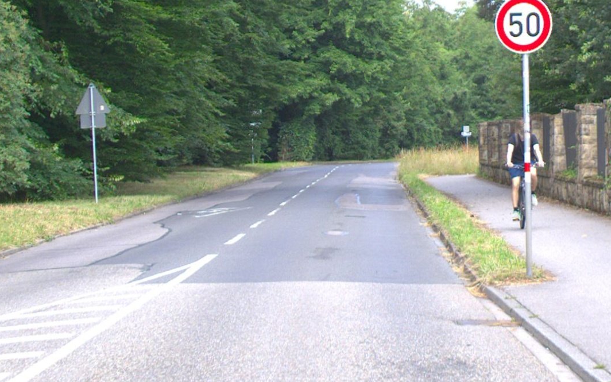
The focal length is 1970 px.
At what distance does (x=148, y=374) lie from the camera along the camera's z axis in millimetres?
12090

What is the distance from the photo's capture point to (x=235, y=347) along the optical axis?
1366cm

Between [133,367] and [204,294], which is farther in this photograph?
[204,294]

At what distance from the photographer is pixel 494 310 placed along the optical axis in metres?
16.9

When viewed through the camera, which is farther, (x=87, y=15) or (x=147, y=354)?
(x=87, y=15)

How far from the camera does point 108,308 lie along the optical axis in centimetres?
1735

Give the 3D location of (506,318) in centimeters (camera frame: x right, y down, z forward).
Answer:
(168, 106, 1641)

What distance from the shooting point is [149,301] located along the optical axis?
17.8 meters

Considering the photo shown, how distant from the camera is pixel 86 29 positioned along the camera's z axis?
176 ft

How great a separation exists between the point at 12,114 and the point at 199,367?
30715 millimetres

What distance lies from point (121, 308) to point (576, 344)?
514 centimetres

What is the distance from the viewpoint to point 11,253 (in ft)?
93.8

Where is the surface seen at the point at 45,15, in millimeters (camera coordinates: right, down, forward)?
(-6763, -4523, 51251)

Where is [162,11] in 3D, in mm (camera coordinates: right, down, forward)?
(-3787, -4715, 52048)

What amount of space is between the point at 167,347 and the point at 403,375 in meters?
2.40

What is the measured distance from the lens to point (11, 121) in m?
42.7

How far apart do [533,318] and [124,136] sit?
3669cm

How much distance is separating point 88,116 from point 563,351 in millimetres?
38686

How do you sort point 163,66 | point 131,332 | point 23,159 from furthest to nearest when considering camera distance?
point 163,66 → point 23,159 → point 131,332

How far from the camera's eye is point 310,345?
13.9 meters

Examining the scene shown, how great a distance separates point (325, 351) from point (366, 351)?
278mm

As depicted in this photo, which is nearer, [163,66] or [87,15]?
[87,15]

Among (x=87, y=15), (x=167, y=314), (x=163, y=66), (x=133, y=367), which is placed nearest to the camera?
(x=133, y=367)
